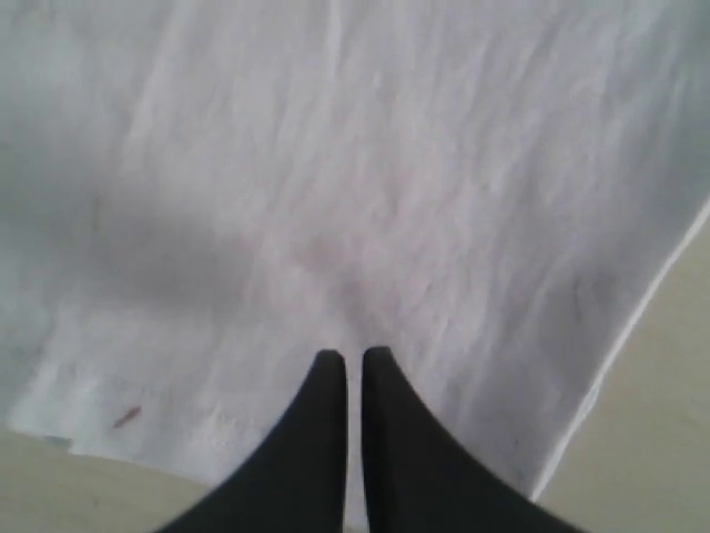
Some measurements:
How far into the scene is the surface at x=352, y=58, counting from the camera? Approx. 12.2 cm.
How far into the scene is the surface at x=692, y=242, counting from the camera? Approx. 13.5 cm.
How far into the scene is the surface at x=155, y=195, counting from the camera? Approx. 13.2 cm.
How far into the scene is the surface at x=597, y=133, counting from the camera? Approx. 12.7 cm.
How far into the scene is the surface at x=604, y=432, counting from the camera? Approx. 15.2 cm.
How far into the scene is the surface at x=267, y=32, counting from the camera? Approx. 12.1 cm.
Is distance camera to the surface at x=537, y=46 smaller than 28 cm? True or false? True.
